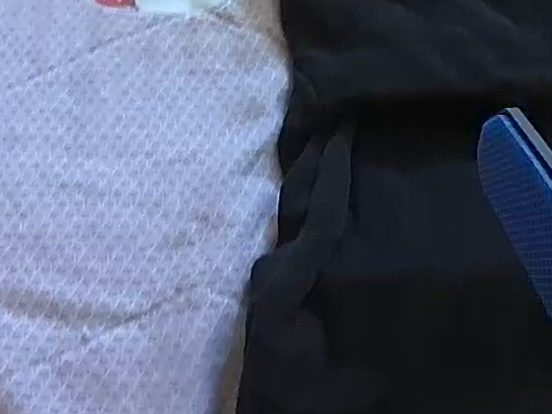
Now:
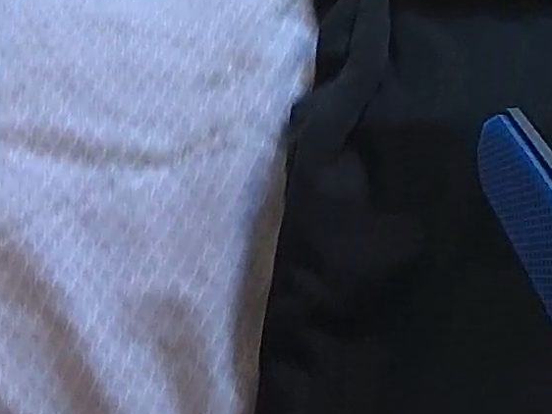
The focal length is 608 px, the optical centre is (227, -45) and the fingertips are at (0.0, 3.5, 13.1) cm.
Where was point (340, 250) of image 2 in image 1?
[297, 401]
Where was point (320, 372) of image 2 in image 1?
out of view
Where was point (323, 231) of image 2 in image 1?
[281, 384]
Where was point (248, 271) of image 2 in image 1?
out of view
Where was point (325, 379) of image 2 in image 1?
out of view
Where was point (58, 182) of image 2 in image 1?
[35, 339]
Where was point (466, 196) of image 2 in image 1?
[420, 343]
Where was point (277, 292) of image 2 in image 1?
out of view
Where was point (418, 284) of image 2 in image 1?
out of view
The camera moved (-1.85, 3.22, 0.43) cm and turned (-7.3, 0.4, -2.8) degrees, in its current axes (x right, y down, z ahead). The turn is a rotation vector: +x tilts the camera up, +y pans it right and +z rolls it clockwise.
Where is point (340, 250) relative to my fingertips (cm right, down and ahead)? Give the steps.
In image 1: (297, 401)
Lens distortion: noticeable, but triangulation still works here
With the camera's turn undone = (297, 401) rotated by (7.3, -0.4, 2.8) degrees = (269, 294)
Parallax in x = 269 - 340 = -71 px
Pixels from centre = 269 - 227 = 42 px
Depth = (focal length * move right - pixels from centre * move ahead) / parallax = (608 * (-1.85) - 42 * 0.43) / (-71) = (-1124.8 - 18.06) / (-71) = -1142.86 / (-71) = 16.1 cm
Right of the camera ≈ 3.3 cm
Down from the camera ≈ 8.7 cm
Offset = (right, down, depth) - fingertips = (3.3, 8.7, 16.1) - (0.0, 3.5, 13.1) = (3.3, 5.2, 3.0) cm
If I closed now, would that point be between the fingertips? no
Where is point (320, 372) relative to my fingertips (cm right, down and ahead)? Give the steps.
In image 1: out of view, so can't triangulate
Depth by eye ≈ 14.5 cm
Right of the camera ≈ 2.7 cm
Down from the camera ≈ 12.2 cm
Offset = (right, down, depth) - fingertips = (2.7, 12.2, 14.5) - (0.0, 3.5, 13.1) = (2.7, 8.7, 1.4) cm
If I closed now, would that point be between the fingertips? no
